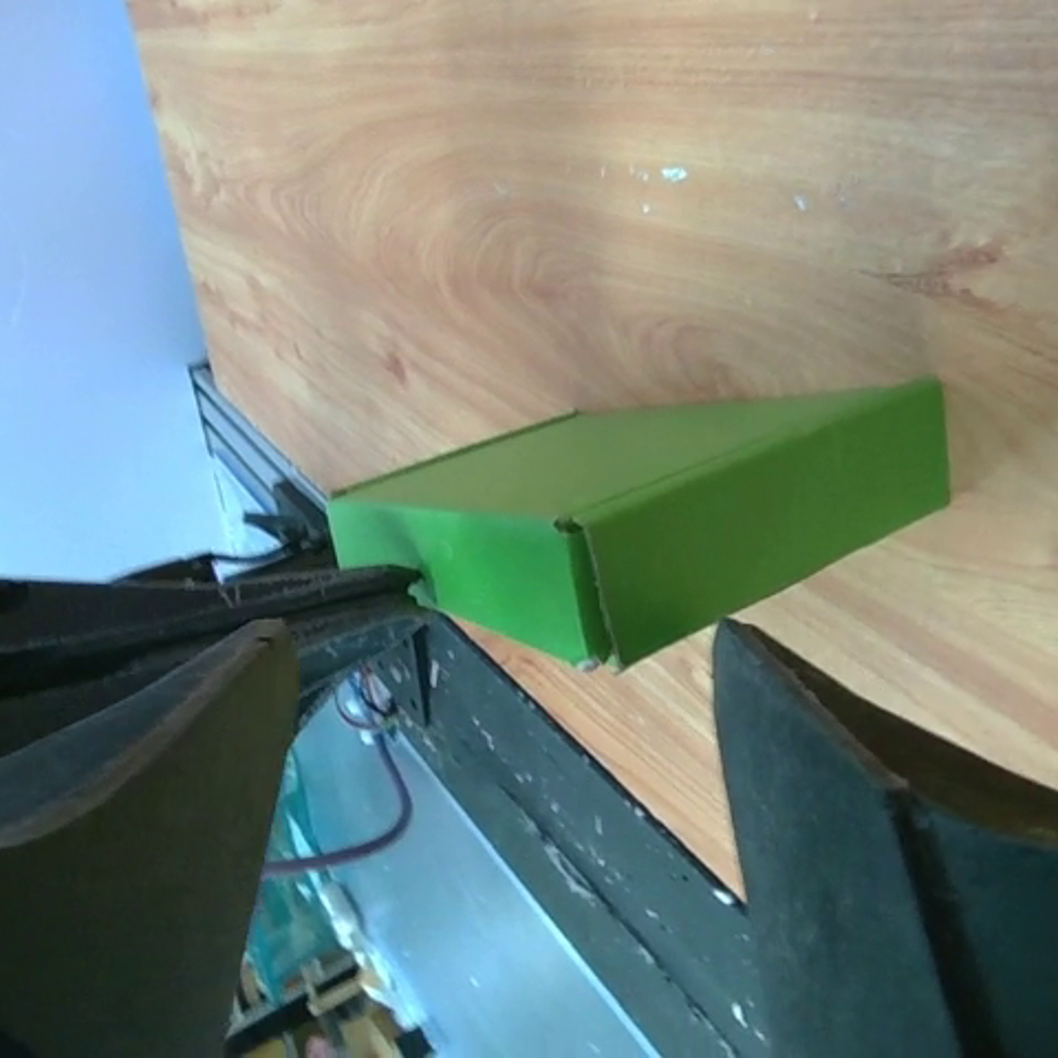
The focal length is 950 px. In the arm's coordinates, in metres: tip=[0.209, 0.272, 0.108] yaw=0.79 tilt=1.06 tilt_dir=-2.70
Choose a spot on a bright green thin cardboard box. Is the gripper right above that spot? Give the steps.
Bright green thin cardboard box: at (605, 527)
Where the gripper would land: (538, 610)
Offset right in the picture ≈ 0.009 m
Offset up in the picture ≈ 0.018 m
Picture right, in the arm's axes = (cos(yaw), sin(yaw)) = (cos(0.79), sin(0.79)) = (0.704, 0.710)
Picture up, in the arm's axes = (-sin(yaw), cos(yaw)) = (-0.710, 0.704)
Move = offset right × picture right + offset up × picture up = 0.009 × (0.704, 0.710) + 0.018 × (-0.710, 0.704) = (-0.006, 0.019) m
Target = tip + move = (0.209, 0.272) + (-0.006, 0.019) = (0.203, 0.291) m
Distance to move = √((-0.006)² + 0.019²) = 0.01992 m
Lined up (within 0.02 m)? 0.01992 < 0.02, so yes
